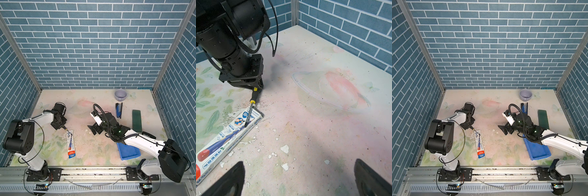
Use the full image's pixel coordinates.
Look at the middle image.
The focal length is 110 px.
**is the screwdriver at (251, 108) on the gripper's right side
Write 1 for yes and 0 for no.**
0

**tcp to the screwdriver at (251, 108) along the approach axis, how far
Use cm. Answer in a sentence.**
It's 20.4 cm.

